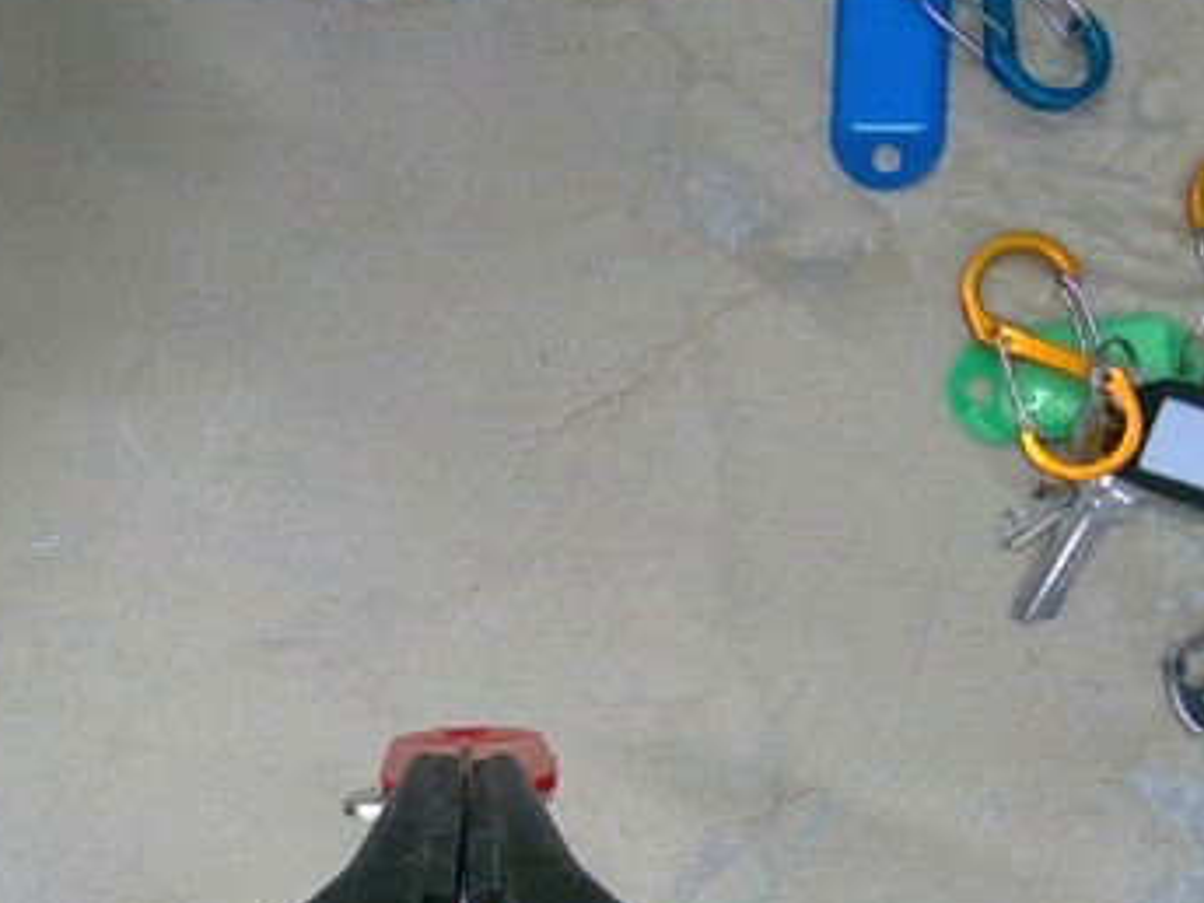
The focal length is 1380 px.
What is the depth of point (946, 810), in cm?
27.7
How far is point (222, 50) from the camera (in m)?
0.277
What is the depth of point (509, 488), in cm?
27.8
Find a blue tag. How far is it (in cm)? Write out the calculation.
Location: (890, 50)
Edges: (835, 62), (951, 68)
Apparent span = √((951 - 835)² + (68 - 62)²) = 116 px
Physical span ≈ 2.2 cm
Depth = focal length × physical span / apparent span = 1380 × 2.2 / 116 = 26.2 cm
